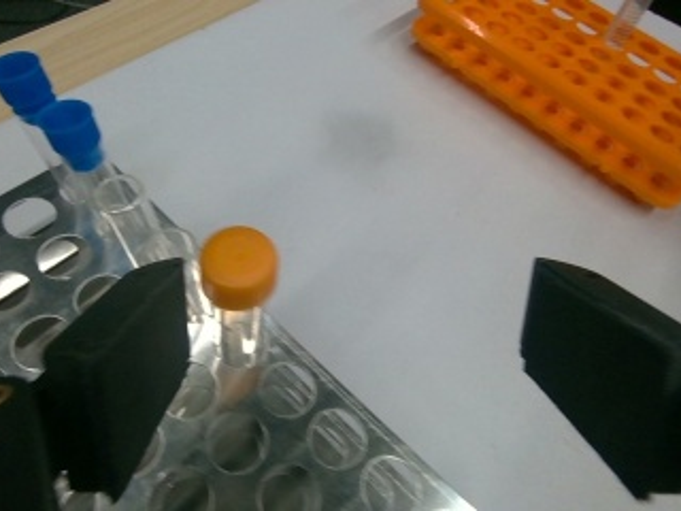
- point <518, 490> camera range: 23 centimeters
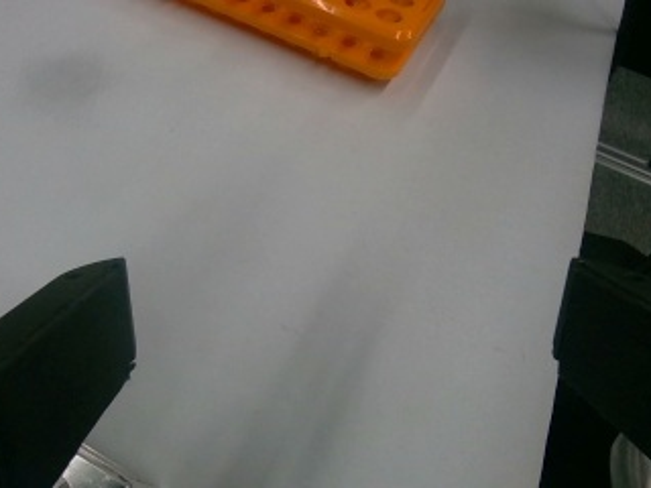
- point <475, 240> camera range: 26 centimeters
